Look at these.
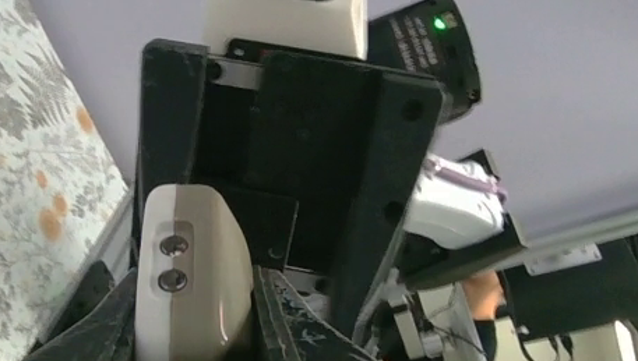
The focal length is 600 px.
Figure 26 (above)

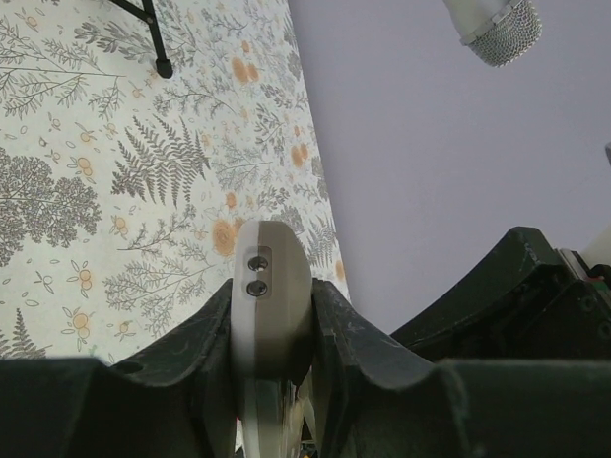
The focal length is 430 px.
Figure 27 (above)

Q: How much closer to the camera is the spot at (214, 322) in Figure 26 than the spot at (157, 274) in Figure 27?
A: 307 mm
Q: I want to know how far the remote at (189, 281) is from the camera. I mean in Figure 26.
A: 104 mm
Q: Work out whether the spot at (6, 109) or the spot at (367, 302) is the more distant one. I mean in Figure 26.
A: the spot at (6, 109)
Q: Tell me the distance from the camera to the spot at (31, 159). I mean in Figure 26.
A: 637 mm
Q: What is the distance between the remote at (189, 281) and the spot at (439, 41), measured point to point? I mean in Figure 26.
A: 207 mm
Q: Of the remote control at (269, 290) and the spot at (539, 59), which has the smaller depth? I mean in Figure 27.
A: the remote control at (269, 290)
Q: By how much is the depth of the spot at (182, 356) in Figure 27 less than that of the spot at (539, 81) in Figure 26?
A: 773 mm
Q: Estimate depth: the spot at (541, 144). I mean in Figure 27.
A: 711 mm
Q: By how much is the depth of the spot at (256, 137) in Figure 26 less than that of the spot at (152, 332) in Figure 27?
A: 177 mm
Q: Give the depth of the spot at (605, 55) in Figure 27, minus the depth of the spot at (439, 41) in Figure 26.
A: 382 mm
